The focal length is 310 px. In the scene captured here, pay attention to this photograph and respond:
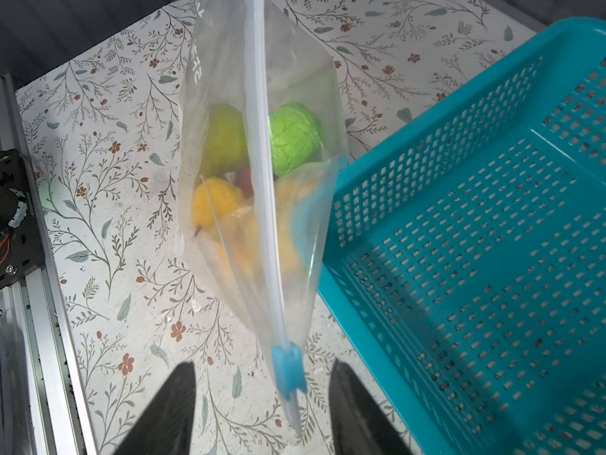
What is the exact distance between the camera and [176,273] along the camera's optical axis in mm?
356

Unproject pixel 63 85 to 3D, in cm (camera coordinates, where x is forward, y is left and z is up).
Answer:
(47.8, 42.2, 23.4)

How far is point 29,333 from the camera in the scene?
0.345 meters

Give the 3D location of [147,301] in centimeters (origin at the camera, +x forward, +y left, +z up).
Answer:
(34.6, 18.3, -8.0)

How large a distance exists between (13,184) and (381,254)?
52.6 cm

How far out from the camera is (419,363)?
0.315m

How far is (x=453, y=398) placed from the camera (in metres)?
0.305

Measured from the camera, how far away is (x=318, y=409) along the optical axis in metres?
0.306

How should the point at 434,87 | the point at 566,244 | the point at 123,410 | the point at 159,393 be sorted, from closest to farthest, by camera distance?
the point at 159,393 → the point at 123,410 → the point at 566,244 → the point at 434,87

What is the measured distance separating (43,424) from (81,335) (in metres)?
0.085

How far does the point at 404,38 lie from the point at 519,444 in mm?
460

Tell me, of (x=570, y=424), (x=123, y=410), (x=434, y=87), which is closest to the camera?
(x=570, y=424)

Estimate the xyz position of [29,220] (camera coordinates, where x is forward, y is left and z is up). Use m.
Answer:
(0.384, 0.381, 0.008)

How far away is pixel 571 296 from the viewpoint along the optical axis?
0.331 metres

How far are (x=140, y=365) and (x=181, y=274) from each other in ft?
0.322

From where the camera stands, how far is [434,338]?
1.057ft

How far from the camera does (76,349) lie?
13.03 inches

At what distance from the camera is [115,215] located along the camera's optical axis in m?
0.386

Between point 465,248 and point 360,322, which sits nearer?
point 360,322

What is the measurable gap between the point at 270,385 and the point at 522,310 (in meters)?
0.250

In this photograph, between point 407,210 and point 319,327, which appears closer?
point 319,327

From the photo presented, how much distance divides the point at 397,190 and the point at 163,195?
0.291 meters
